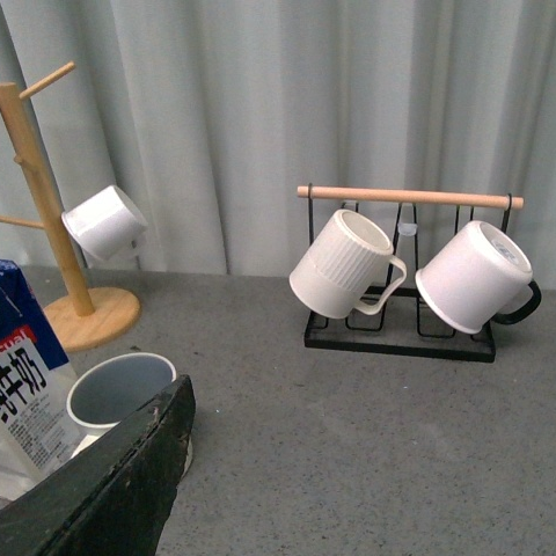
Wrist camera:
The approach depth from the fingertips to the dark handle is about 13.6 inches.
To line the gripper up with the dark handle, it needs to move 7.3 inches to the right.
